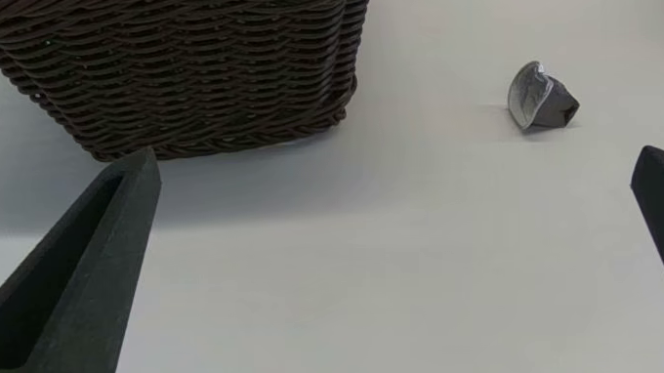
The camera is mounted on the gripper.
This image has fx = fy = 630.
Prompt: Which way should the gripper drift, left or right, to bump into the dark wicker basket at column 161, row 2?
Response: Left.

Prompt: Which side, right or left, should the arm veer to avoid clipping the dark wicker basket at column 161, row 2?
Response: Right.

